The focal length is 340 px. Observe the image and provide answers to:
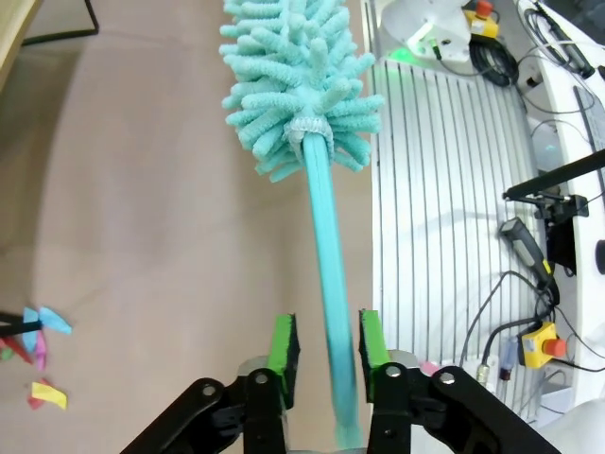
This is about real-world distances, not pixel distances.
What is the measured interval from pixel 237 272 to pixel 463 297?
1.416 feet

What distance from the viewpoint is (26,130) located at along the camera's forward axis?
0.32 m

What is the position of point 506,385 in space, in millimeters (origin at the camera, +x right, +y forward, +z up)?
(407, 585, -299)

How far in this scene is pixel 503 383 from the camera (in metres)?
0.58

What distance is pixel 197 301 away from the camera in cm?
35.4

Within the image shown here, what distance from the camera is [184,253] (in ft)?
1.17

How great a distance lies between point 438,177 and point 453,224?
3.72 inches

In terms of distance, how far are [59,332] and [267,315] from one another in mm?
248

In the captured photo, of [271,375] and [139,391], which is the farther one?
[139,391]

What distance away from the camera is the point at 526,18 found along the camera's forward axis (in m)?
0.63

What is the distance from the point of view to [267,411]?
0.09 metres

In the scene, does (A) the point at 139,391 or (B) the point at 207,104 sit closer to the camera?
(A) the point at 139,391

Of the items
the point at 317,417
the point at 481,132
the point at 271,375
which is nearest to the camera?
the point at 271,375

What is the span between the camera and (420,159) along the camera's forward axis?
61.3cm

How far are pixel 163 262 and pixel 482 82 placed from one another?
78.4 cm

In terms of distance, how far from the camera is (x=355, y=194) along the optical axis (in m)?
0.41

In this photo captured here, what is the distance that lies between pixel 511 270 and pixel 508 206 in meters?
0.14

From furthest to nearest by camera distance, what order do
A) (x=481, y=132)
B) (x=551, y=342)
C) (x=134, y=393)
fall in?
(x=481, y=132) > (x=551, y=342) > (x=134, y=393)

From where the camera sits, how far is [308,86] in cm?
14.4

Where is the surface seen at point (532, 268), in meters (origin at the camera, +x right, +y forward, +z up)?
(0.470, 0.616, -0.057)

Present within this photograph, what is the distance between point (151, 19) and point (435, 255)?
23.85 inches

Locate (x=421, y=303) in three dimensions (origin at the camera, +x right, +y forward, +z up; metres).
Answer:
(0.194, 0.568, -0.108)

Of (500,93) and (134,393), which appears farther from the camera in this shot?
(500,93)
